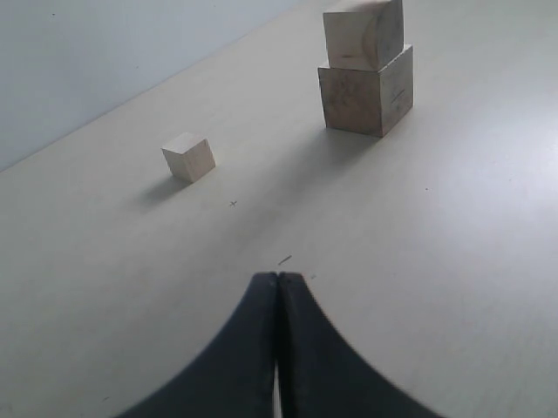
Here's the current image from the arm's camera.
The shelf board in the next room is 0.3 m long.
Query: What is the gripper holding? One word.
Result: Nothing
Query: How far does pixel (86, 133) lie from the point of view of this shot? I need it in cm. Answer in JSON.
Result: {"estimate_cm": 66.8}
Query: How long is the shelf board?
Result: 0.3 m
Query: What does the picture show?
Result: A pale, smooth surface with two blocks stacked at the upper right, a smaller block on its own to their left, and a dark gripper at the bottom edge.
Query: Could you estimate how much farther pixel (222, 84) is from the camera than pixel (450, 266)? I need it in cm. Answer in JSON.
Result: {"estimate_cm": 38.4}
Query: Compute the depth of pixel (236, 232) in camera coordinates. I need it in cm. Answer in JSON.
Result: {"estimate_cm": 39.6}
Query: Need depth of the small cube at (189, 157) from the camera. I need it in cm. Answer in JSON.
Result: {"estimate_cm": 46.3}
